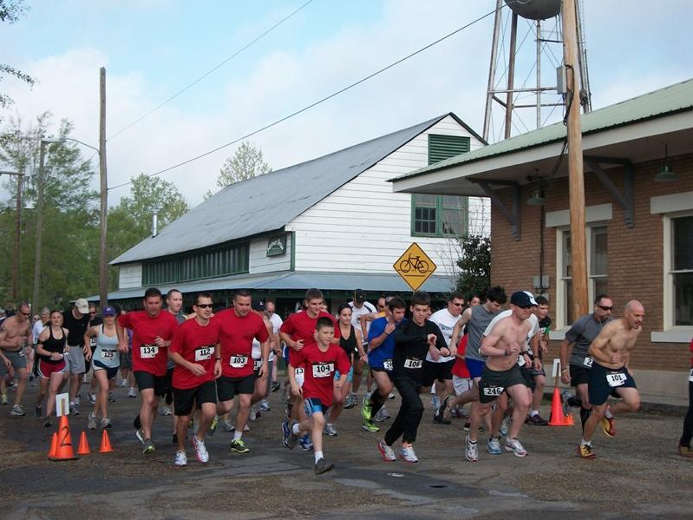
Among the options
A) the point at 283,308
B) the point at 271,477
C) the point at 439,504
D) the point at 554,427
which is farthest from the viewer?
the point at 283,308

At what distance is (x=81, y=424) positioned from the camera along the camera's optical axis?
15.7 meters

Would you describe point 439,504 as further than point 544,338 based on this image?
No

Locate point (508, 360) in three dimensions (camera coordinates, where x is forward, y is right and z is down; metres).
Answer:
(11.13, 1.76, 1.09)

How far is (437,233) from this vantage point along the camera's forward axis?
39.0 meters

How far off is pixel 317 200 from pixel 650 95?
1660 centimetres

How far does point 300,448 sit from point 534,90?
24.1 meters

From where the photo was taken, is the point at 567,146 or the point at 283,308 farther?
the point at 283,308

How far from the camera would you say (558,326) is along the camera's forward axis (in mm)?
21424

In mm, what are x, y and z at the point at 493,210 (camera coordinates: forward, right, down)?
(23376, 3365, -1128)

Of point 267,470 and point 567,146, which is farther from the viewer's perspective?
point 567,146

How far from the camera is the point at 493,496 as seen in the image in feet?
29.3

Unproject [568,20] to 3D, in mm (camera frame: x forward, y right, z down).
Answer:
(16673, 3614, -3897)

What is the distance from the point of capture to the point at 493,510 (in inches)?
324

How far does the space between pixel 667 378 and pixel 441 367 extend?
5.74m

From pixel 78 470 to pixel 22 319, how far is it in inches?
293

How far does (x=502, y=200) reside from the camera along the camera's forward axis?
75.5 feet

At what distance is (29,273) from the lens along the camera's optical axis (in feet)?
189

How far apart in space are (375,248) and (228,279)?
699 cm

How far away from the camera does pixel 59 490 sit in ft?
31.5

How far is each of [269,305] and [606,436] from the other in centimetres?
722

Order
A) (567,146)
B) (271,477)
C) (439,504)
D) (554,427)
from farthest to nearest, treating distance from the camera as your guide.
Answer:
1. (567,146)
2. (554,427)
3. (271,477)
4. (439,504)

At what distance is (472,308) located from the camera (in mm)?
13860
